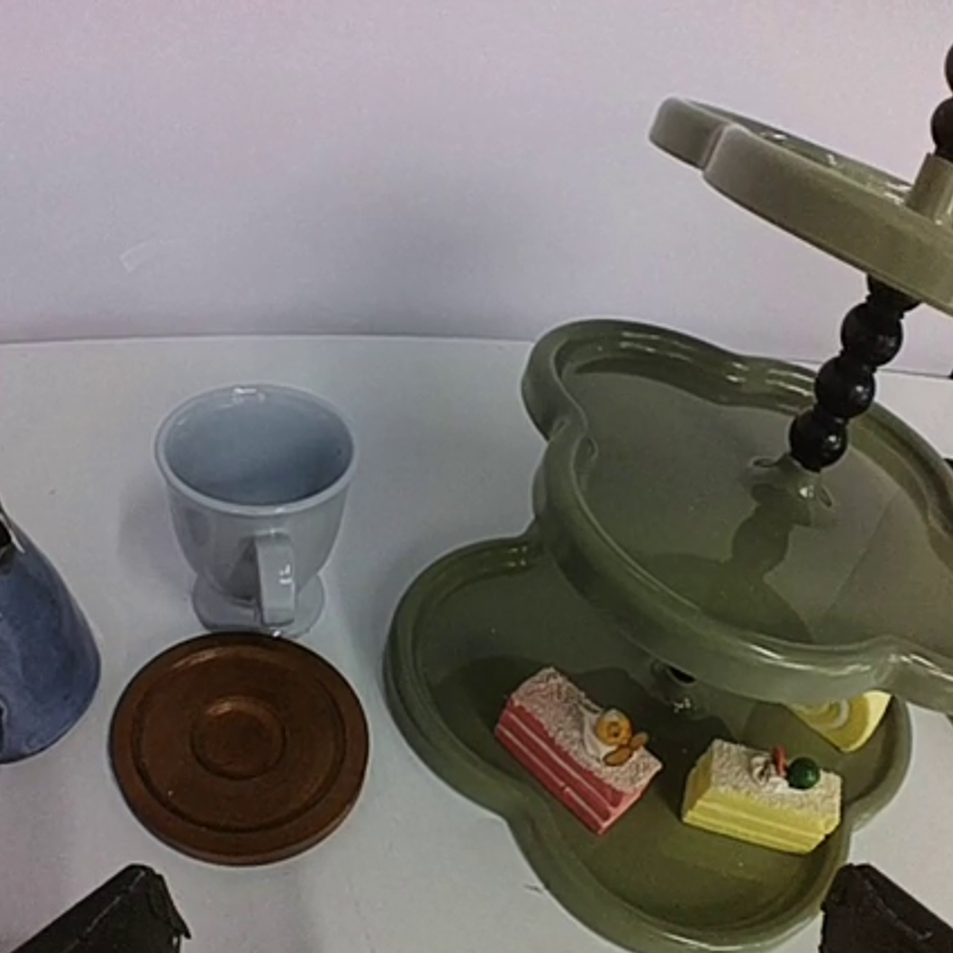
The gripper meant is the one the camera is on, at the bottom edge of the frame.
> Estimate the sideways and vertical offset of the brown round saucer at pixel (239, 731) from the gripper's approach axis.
Left by 11.2 centimeters, down by 11.9 centimeters.
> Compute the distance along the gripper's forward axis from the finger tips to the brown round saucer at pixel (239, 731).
17.3 centimeters.
